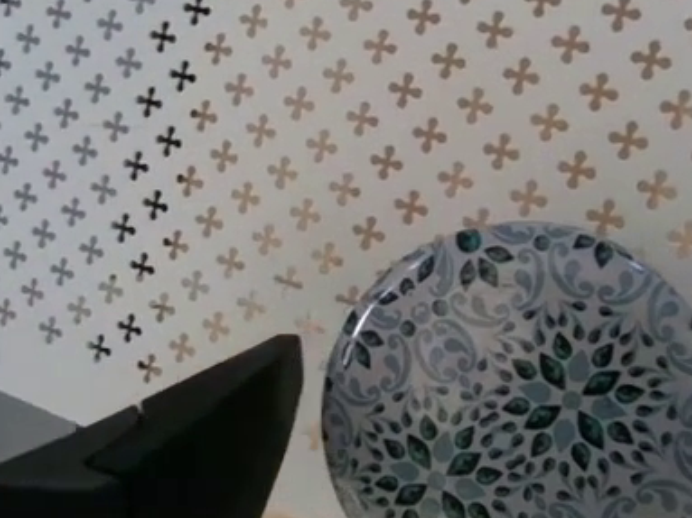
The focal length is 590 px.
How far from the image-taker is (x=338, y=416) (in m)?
0.091

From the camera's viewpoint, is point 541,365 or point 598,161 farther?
point 598,161

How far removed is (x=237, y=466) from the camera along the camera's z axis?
0.086 meters

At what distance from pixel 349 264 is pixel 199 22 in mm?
69

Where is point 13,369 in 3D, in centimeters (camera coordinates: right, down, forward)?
(-8.8, 3.0, 17.3)

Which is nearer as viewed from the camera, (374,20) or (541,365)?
(541,365)

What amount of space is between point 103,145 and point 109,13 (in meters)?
0.032

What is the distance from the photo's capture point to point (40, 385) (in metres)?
0.170

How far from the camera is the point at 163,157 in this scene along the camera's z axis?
5.97 inches

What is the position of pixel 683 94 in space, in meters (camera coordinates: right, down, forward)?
(0.064, -0.032, 0.102)

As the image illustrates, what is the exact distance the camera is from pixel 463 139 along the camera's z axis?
4.76 inches

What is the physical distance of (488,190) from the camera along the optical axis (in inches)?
4.69

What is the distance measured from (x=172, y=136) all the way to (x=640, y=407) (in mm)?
122

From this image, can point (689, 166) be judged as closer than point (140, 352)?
Yes

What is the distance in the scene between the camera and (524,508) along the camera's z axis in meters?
0.081

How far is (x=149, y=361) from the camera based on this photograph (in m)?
0.156

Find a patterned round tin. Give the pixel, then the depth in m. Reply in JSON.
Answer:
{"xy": [532, 403], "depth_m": 0.081}

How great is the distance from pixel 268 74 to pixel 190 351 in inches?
2.71
